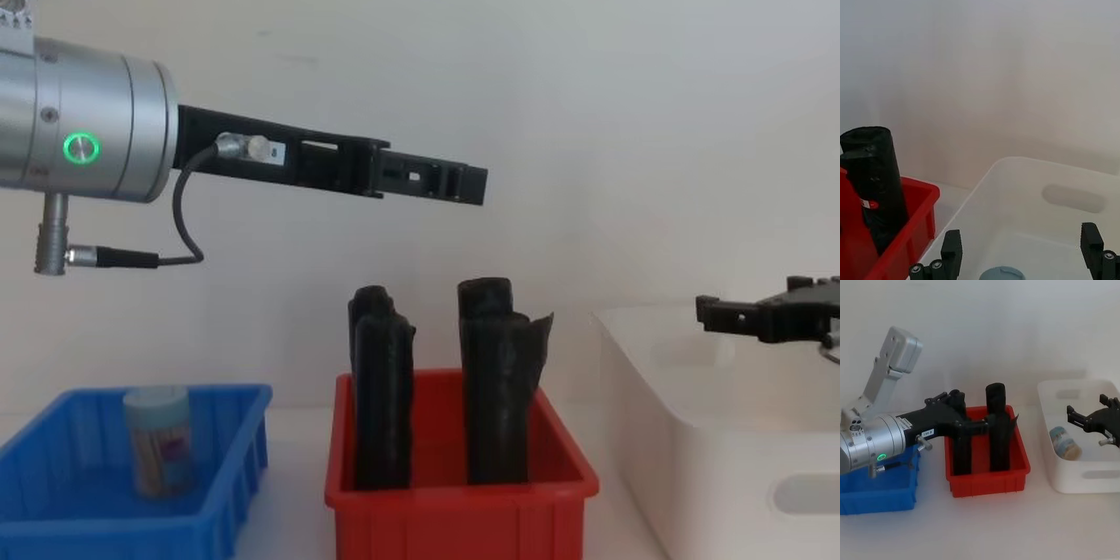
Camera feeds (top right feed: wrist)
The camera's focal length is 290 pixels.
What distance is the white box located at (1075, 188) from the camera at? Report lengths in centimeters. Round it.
about 34 centimeters
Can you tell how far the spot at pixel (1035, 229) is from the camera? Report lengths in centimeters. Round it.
about 38 centimeters
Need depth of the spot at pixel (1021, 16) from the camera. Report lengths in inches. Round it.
about 13 inches
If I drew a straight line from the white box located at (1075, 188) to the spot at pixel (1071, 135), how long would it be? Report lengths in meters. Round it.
about 0.08 meters
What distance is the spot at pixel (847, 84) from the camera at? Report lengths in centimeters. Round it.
about 48 centimeters
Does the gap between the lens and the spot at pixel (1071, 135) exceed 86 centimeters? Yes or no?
no
